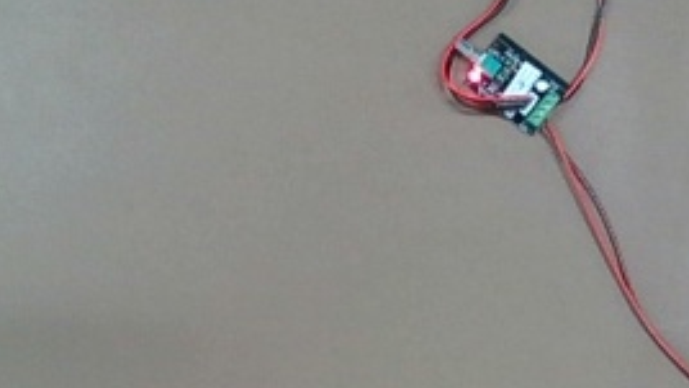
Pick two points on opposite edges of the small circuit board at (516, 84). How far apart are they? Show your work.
Real size ≈ 5.1 cm
Edge pixels: (479, 55), (551, 112)
Size in the image = √((551 - 479)² + (112 - 55)²) = 92 px
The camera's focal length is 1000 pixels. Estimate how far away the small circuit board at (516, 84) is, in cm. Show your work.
Depth = focal length × real size / size in the image = 1000 × 5.1 / 92 = 55.4 cm
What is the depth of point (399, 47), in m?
0.557
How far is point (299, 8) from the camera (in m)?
0.554
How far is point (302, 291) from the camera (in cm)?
57.6
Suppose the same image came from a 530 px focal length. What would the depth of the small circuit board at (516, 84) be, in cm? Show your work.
Depth = focal length × real size / size in the image = 530 × 5.1 / 92 = 29.4 cm
